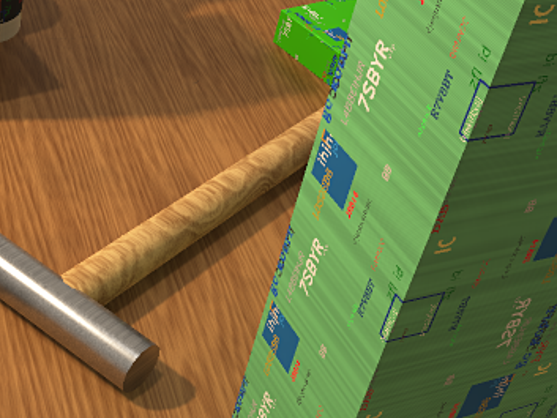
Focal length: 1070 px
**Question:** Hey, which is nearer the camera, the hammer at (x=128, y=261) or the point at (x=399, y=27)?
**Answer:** the point at (x=399, y=27)

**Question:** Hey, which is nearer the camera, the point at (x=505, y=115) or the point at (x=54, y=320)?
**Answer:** the point at (x=505, y=115)

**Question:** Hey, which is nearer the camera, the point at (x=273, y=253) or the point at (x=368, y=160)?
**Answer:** the point at (x=368, y=160)

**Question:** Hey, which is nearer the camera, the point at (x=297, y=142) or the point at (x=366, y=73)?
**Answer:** the point at (x=366, y=73)

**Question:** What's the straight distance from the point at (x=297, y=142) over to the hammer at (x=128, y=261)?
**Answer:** 163 millimeters

